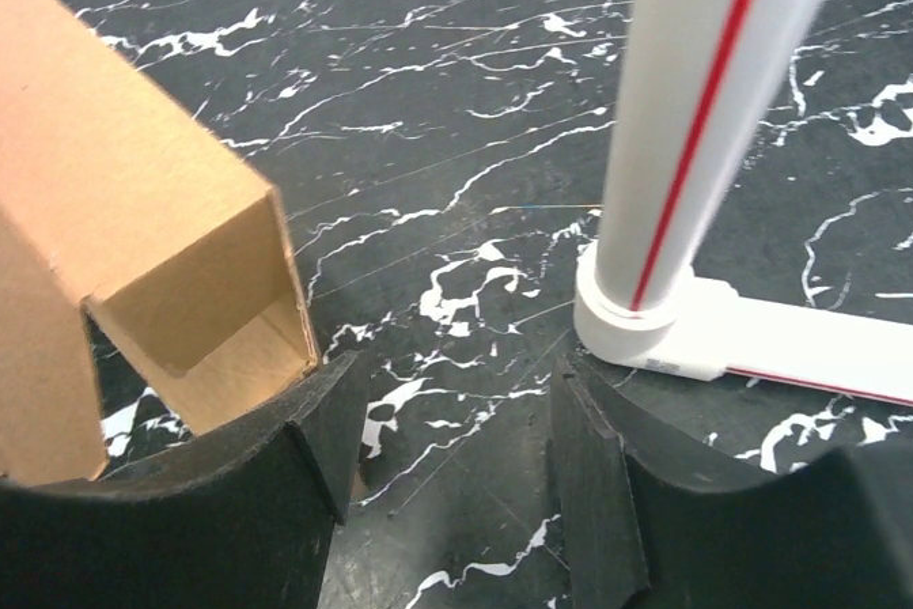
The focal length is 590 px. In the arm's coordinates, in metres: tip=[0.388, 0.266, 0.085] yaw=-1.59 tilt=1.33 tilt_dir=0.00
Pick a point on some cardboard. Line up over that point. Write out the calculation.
Cardboard: at (90, 211)
Going straight down, the gripper lands at: (476, 427)
Error right in the picture ≈ -0.087 m
Error up in the picture ≈ 0.032 m
Picture right, in the arm's axes = (cos(yaw), sin(yaw)) = (cos(-1.59), sin(-1.59)) = (-0.019, -1.000)
Picture up, in the arm's axes = (-sin(yaw), cos(yaw)) = (1.000, -0.019)
Move = error right × picture right + error up × picture up = -0.087 × (-0.019, -1.000) + 0.032 × (1.000, -0.019) = (0.034, 0.086) m
Goal = tip + move = (0.388, 0.266) + (0.034, 0.086) = (0.422, 0.352) m
Length of the move = √(0.034² + 0.086²) = 0.092 m
Lined up already (within 0.02 m)? 0.092 ≥ 0.02, so no
